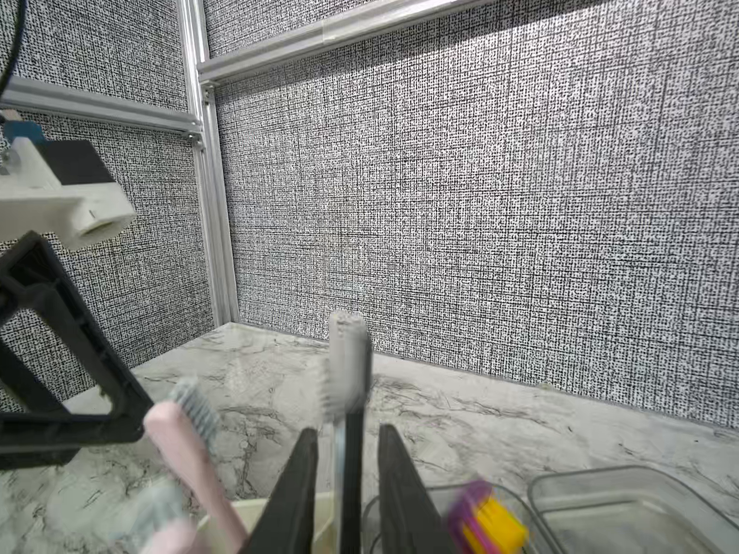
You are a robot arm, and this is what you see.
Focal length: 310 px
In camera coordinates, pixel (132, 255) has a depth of 0.51 m.
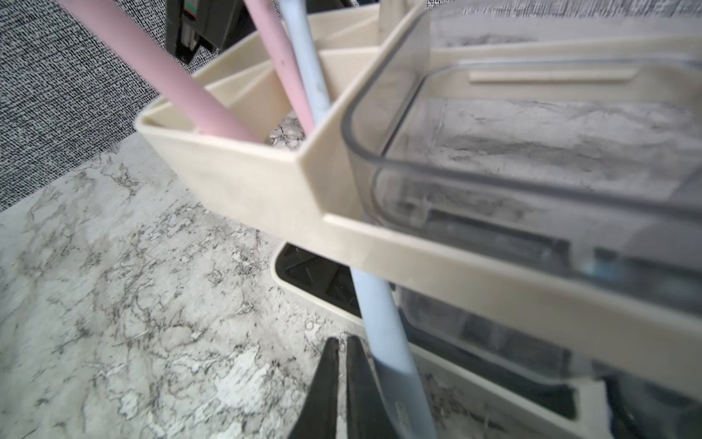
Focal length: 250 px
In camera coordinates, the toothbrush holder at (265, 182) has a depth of 0.06 m.
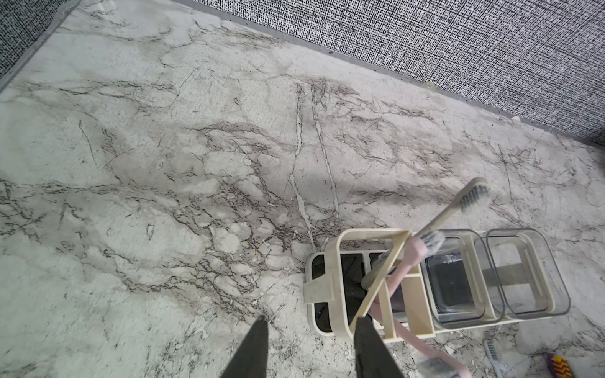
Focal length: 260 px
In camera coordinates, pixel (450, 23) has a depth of 0.42 m.
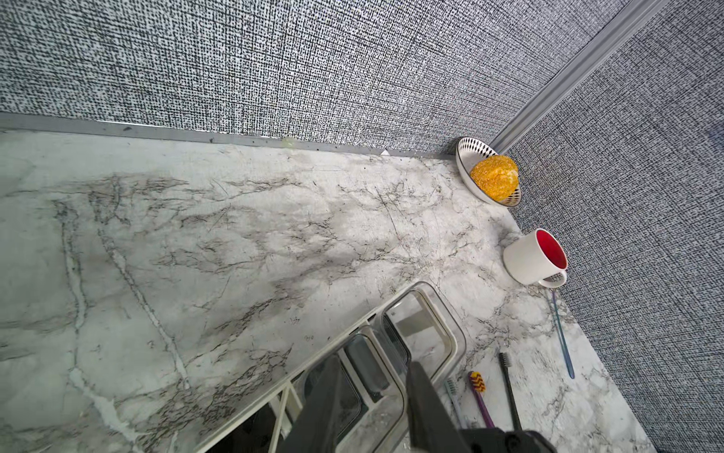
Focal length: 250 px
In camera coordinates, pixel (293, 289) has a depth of 0.30 m.
